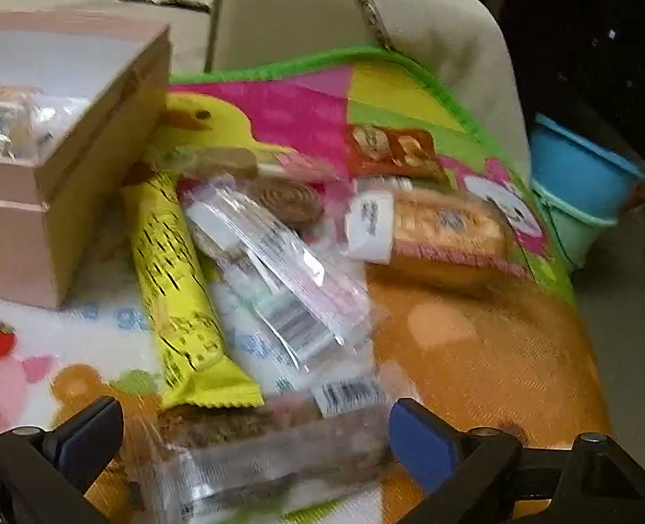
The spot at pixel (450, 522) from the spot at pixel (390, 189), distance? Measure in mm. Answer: About 219 millimetres.
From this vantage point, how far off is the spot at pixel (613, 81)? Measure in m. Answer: About 2.367 metres.
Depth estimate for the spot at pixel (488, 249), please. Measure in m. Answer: About 0.245 metres.
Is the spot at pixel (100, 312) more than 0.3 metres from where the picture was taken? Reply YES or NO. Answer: NO.
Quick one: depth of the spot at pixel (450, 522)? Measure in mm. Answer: About 64 millimetres.
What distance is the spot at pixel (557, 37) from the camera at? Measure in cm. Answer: About 79.5 centimetres.
